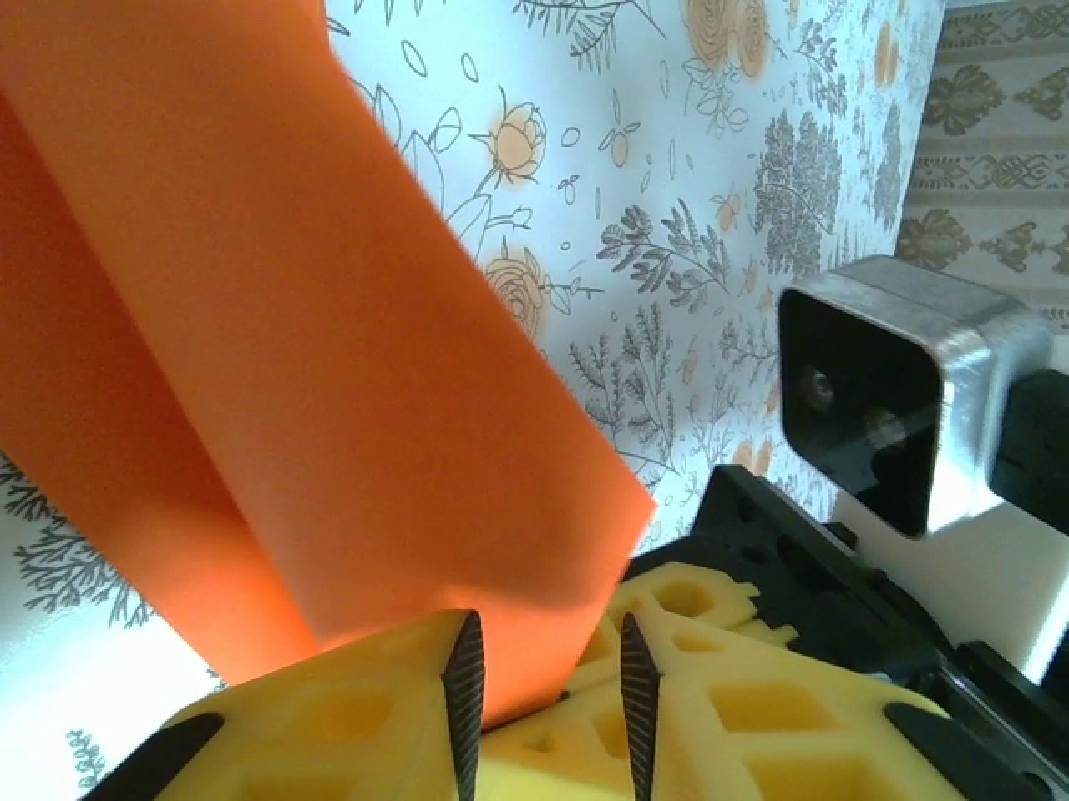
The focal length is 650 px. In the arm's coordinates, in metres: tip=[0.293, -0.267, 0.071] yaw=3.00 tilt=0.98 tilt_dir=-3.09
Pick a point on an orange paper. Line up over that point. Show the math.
Orange paper: pixel (258, 387)
Going straight down, the gripper lands at: (310, 536)
Error right in the image ≈ -0.019 m
Error up in the image ≈ 0.038 m
Image right, in the arm's axes = (cos(yaw), sin(yaw)) = (cos(3.00), sin(3.00)) = (-0.990, 0.141)
Image up, in the arm's axes = (-sin(yaw), cos(yaw)) = (-0.141, -0.990)
Move = error right × image right + error up × image up = -0.019 × (-0.990, 0.141) + 0.038 × (-0.141, -0.990) = (0.013, -0.040) m
Target = tip + move = (0.293, -0.267) + (0.013, -0.040) = (0.306, -0.307) m
Distance to move = √(0.013² + (-0.040)²) = 0.042 m
Lined up before moving (within 0.02 m)? 0.042 ≥ 0.02, so no
